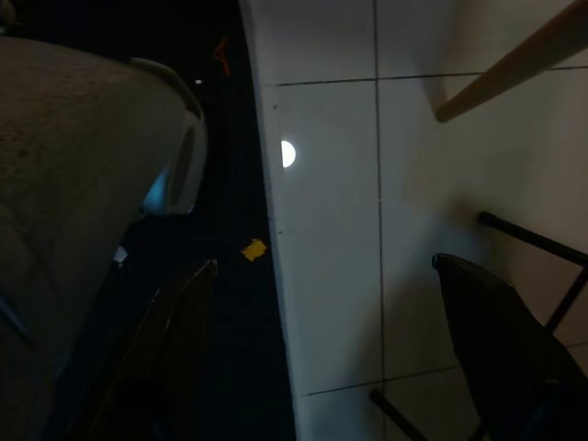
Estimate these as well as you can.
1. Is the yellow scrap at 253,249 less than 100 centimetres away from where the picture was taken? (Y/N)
Y
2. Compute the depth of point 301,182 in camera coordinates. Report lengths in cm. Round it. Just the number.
63
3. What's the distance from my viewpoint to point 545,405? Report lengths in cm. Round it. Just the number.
7
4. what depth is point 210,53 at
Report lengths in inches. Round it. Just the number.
23
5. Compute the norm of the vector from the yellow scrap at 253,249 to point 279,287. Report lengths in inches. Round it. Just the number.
4
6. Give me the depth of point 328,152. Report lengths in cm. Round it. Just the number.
63
